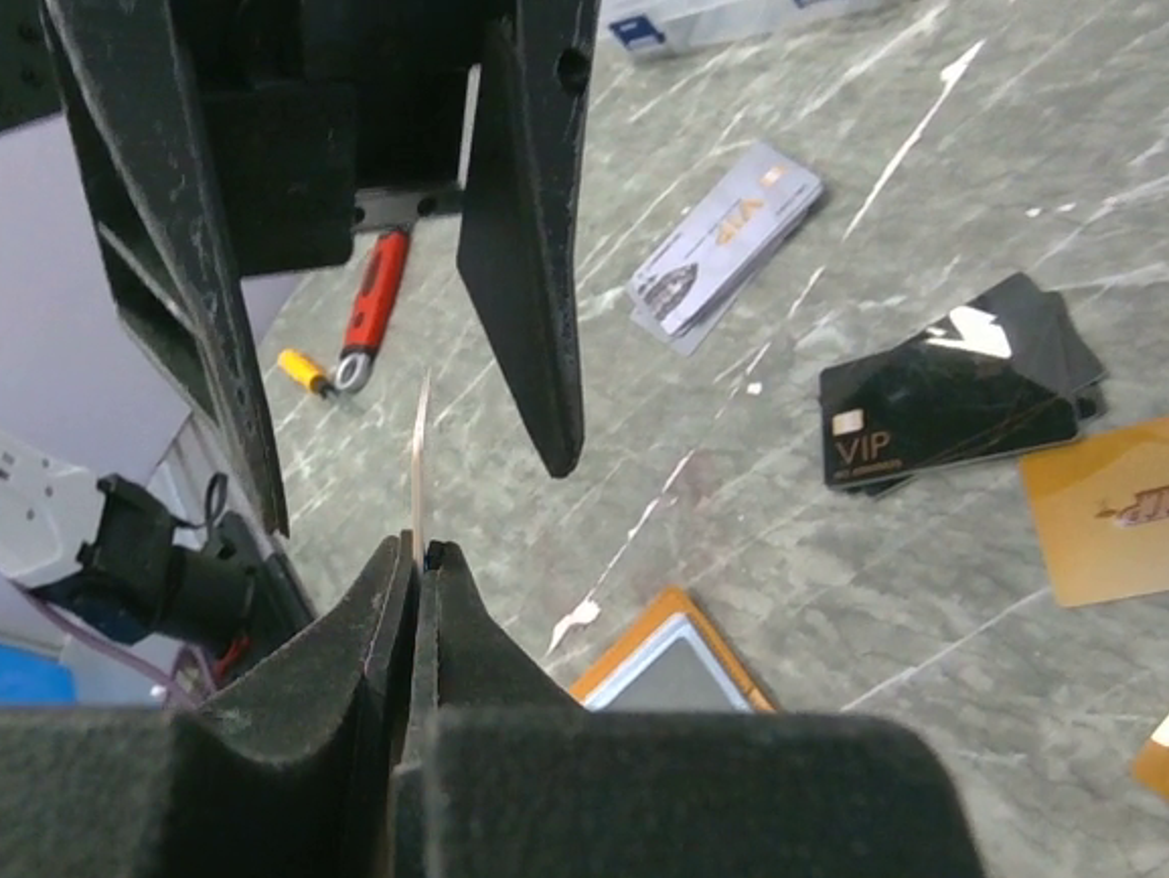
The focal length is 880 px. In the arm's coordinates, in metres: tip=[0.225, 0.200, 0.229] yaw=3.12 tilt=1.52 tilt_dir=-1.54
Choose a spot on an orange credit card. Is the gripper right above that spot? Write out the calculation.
Orange credit card: pixel (1151, 495)
Going straight down, the gripper lands at: (933, 800)
Error right in the picture ≈ 0.088 m
Error up in the picture ≈ 0.072 m
Picture right, in the arm's axes = (cos(yaw), sin(yaw)) = (cos(3.12), sin(3.12)) = (-1.000, 0.022)
Picture up, in the arm's axes = (-sin(yaw), cos(yaw)) = (-0.022, -1.000)
Move = error right × picture right + error up × picture up = 0.088 × (-1.000, 0.022) + 0.072 × (-0.022, -1.000) = (-0.090, -0.070) m
Target = tip + move = (0.225, 0.200) + (-0.090, -0.070) = (0.135, 0.130) m
Length of the move = √((-0.090)² + (-0.070)²) = 0.114 m
Lined up (within 0.02 m)? 0.114 ≥ 0.02, so no
